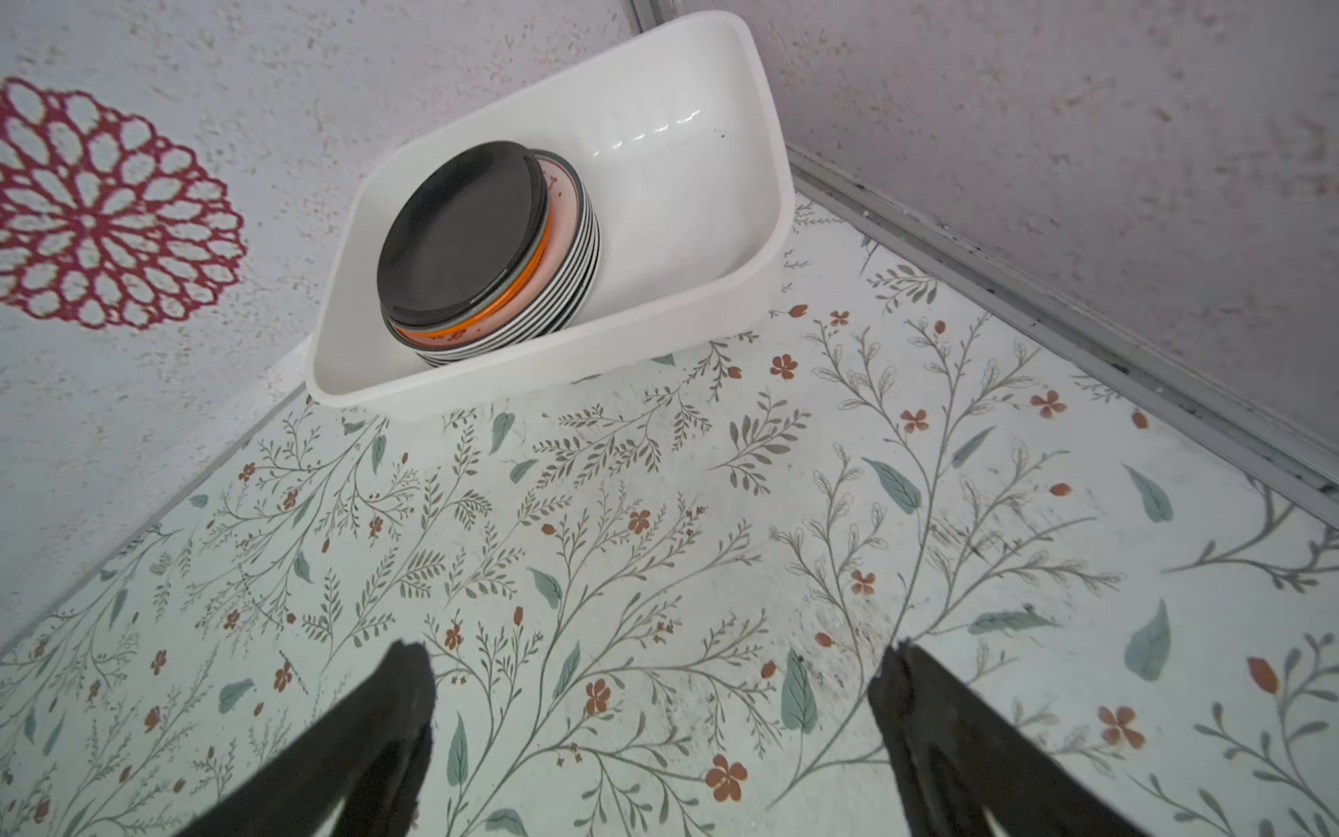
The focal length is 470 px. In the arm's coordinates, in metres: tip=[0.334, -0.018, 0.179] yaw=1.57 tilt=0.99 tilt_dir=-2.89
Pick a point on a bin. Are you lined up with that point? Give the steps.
Bin: pixel (695, 183)
Where the gripper would land, going straight down: (779, 669)
Error right in the picture ≈ -0.027 m
Error up in the picture ≈ 0.327 m
Picture right, in the arm's axes = (cos(yaw), sin(yaw)) = (cos(1.57), sin(1.57)) = (0.001, 1.000)
Picture up, in the arm's axes = (-sin(yaw), cos(yaw)) = (-1.000, 0.001)
Move = error right × picture right + error up × picture up = -0.027 × (0.001, 1.000) + 0.327 × (-1.000, 0.001) = (-0.327, -0.027) m
Target = tip + move = (0.334, -0.018) + (-0.327, -0.027) = (0.007, -0.045) m
Length of the move = √((-0.327)² + (-0.027)²) = 0.328 m
Lined up (within 0.02 m)? 0.328 ≥ 0.02, so no
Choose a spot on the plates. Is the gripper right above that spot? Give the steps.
Plates: pixel (465, 231)
Where the gripper would land, going straight down: (779, 669)
Error right in the picture ≈ -0.188 m
Error up in the picture ≈ 0.272 m
Picture right, in the arm's axes = (cos(yaw), sin(yaw)) = (cos(1.57), sin(1.57)) = (0.001, 1.000)
Picture up, in the arm's axes = (-sin(yaw), cos(yaw)) = (-1.000, 0.001)
Move = error right × picture right + error up × picture up = -0.188 × (0.001, 1.000) + 0.272 × (-1.000, 0.001) = (-0.272, -0.188) m
Target = tip + move = (0.334, -0.018) + (-0.272, -0.188) = (0.062, -0.206) m
Length of the move = √((-0.272)² + (-0.188)²) = 0.331 m
Lined up (within 0.02 m)? 0.331 ≥ 0.02, so no
